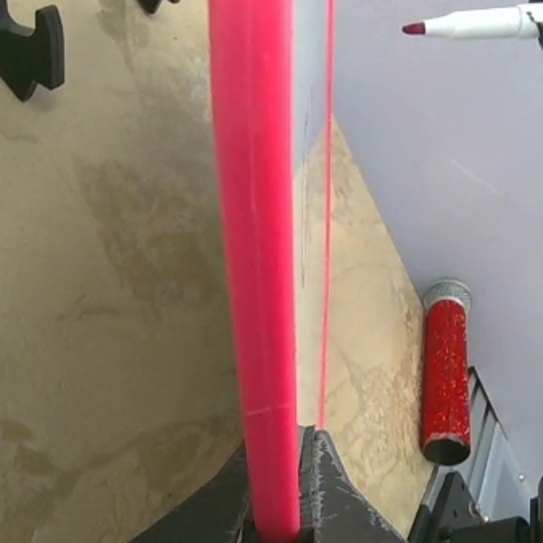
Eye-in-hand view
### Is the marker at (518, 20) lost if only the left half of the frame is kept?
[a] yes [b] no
a

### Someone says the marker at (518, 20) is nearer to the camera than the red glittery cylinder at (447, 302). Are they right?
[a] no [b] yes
b

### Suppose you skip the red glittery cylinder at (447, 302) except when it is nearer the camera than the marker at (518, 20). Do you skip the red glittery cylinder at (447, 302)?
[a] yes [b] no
a

